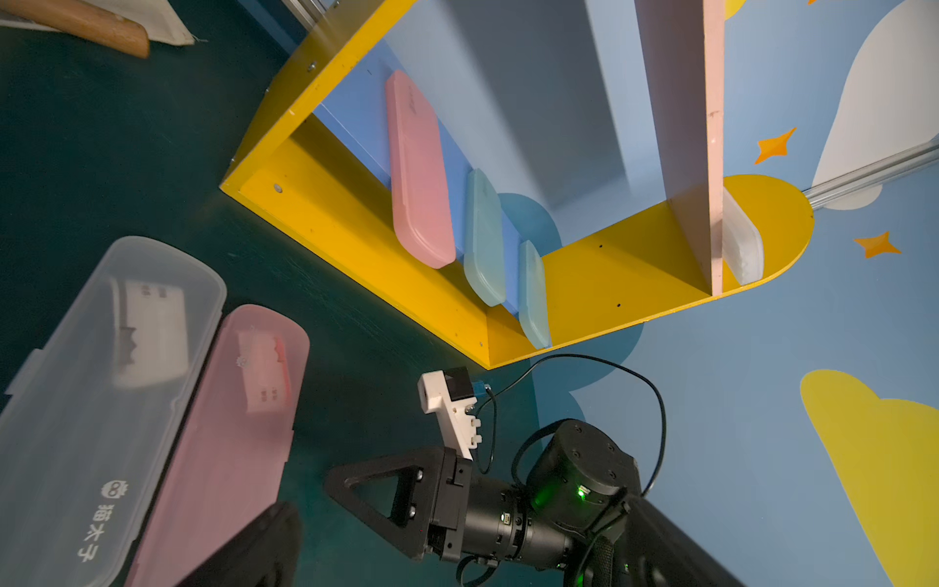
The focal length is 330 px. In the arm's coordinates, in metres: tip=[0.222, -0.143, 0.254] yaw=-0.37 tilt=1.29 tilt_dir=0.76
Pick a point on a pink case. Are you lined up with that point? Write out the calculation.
Pink case: pixel (220, 487)
Spot straight below the gripper: (154, 533)
Gap right in the picture ≈ 0.029 m
Gap up in the picture ≈ 0.028 m
Picture right, in the arm's axes = (cos(yaw), sin(yaw)) = (cos(-0.37), sin(-0.37)) = (0.932, -0.362)
Picture up, in the arm's axes = (-sin(yaw), cos(yaw)) = (0.362, 0.932)
Move = gap right · picture right + gap up · picture up = 0.029 · (0.932, -0.362) + 0.028 · (0.362, 0.932) = (0.037, 0.016) m
New position = tip + move = (0.222, -0.143) + (0.037, 0.016) = (0.259, -0.127) m
Distance to move = √(0.037² + 0.016²) = 0.040 m
Lined up (within 0.02 m)? 0.040 ≥ 0.02, so no
